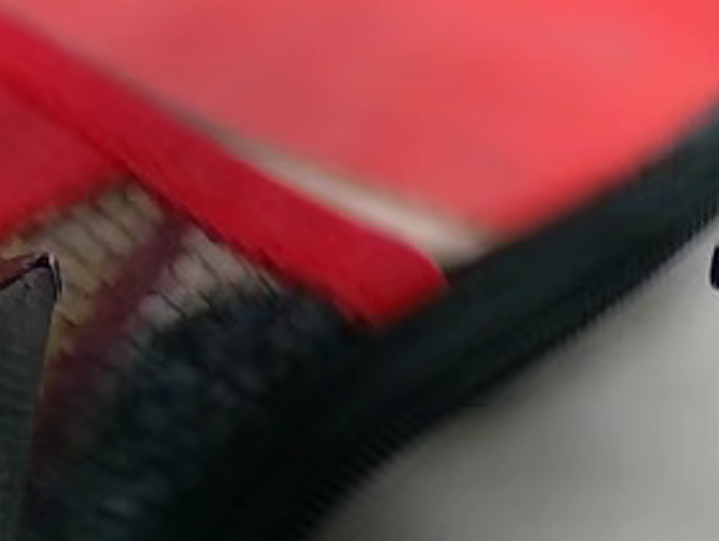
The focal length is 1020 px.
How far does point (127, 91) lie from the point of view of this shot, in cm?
15.4 centimeters

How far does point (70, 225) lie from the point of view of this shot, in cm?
14.4 centimeters

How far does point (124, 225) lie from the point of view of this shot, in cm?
14.3 centimeters

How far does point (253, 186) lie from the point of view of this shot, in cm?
14.3 centimeters

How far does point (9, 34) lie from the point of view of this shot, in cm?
15.8 centimeters

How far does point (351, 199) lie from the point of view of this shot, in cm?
14.8 centimeters

